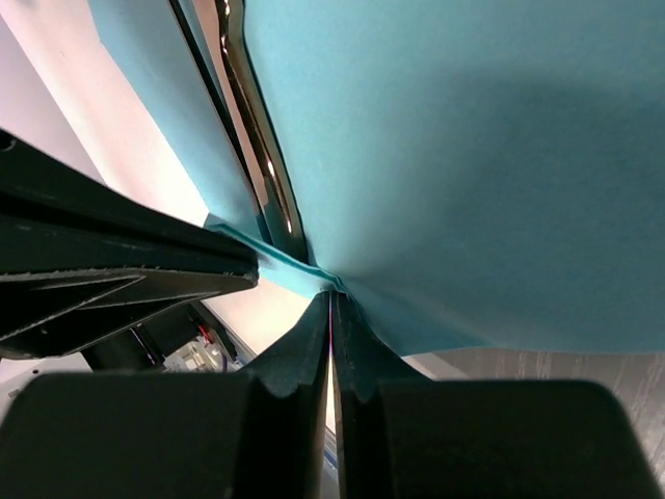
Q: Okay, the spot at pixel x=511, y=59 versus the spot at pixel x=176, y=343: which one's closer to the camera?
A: the spot at pixel x=511, y=59
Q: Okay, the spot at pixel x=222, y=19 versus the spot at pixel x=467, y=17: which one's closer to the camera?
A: the spot at pixel x=467, y=17
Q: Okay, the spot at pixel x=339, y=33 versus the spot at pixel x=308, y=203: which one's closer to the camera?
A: the spot at pixel x=339, y=33
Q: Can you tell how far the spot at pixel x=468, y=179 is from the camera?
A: around 0.096 metres
